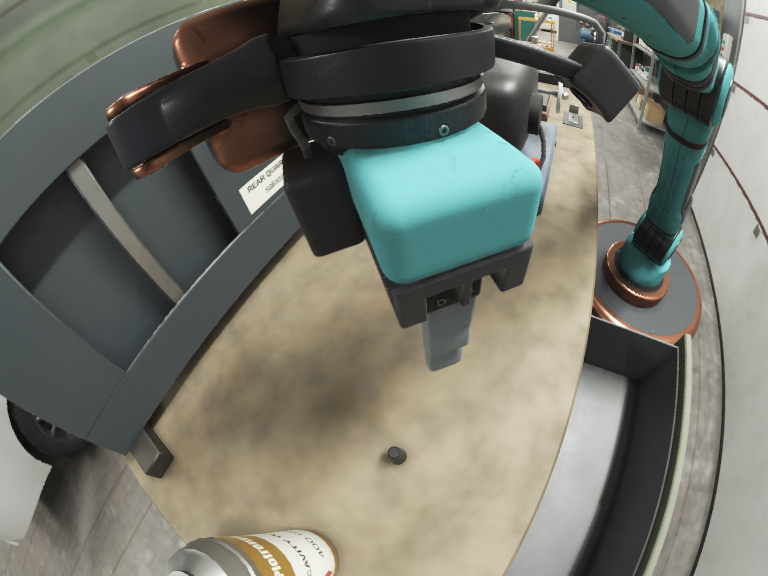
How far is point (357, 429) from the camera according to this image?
0.298m

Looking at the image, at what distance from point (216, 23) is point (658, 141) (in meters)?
3.945

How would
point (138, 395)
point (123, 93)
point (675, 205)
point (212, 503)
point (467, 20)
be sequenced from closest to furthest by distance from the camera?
point (467, 20) → point (123, 93) → point (212, 503) → point (138, 395) → point (675, 205)

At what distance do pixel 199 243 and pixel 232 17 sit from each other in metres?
0.345

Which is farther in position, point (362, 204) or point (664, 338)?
point (664, 338)

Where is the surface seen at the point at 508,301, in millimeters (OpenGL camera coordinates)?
(152, -17, -362)

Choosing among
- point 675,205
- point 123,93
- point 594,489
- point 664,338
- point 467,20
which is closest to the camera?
point 467,20

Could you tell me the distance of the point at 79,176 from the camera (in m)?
0.171

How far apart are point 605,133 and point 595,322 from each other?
3.079 meters

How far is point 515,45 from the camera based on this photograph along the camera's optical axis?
0.074 meters

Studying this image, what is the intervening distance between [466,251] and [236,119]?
92 millimetres

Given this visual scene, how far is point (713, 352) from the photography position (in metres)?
0.935

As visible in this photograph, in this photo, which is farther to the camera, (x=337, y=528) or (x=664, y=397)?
(x=664, y=397)

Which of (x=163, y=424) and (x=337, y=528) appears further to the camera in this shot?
(x=163, y=424)

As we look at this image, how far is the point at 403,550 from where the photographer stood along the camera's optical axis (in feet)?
0.705

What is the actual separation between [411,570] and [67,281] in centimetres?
44.2

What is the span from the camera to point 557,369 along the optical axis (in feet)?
0.977

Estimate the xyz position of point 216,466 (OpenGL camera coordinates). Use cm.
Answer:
(-19.3, -20.6, -28.4)

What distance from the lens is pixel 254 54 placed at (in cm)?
6.4

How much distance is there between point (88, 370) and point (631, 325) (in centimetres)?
117.6

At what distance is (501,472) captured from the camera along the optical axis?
24.7 centimetres

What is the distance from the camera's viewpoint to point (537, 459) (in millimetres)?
246

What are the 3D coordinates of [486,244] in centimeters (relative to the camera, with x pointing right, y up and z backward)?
(2.7, 1.2, -8.0)
